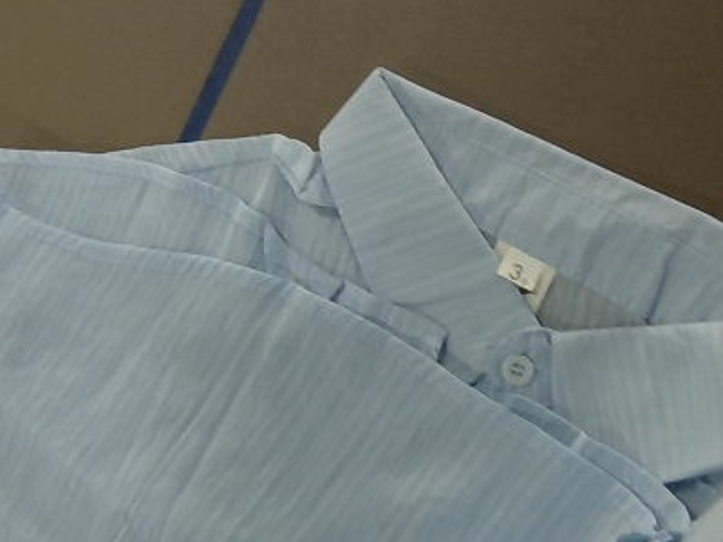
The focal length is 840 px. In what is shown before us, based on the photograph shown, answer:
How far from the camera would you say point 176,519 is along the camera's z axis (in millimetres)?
369

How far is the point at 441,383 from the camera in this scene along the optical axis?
1.071 feet

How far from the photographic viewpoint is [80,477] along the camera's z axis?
1.270 ft

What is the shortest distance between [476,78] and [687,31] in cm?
7.8

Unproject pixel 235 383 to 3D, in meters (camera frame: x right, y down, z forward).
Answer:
(-0.054, 0.049, 0.361)

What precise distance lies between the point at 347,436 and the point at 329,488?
2.4 centimetres

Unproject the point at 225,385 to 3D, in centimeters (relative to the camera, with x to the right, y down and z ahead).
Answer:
(-5.9, 5.0, 36.3)

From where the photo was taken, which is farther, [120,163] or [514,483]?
[120,163]

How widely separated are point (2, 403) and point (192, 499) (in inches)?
4.42

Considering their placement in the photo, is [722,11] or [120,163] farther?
[120,163]

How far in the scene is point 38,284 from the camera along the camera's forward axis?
0.397m

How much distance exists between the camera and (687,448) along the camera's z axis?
0.291m

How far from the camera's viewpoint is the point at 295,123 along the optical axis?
0.355 m

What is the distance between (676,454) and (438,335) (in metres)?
0.098

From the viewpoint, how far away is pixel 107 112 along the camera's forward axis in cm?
39.2

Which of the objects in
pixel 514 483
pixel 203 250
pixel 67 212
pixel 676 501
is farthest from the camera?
pixel 67 212

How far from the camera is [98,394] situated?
0.384 metres

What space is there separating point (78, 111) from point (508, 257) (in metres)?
0.217

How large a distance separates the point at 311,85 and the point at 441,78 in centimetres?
5.6

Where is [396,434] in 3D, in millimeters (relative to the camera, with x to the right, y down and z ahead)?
(14, 66, 334)

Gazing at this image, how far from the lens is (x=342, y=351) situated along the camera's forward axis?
34.3 cm

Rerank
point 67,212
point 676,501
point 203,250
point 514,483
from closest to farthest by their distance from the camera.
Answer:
point 676,501, point 514,483, point 203,250, point 67,212

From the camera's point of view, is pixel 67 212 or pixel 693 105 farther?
pixel 67 212
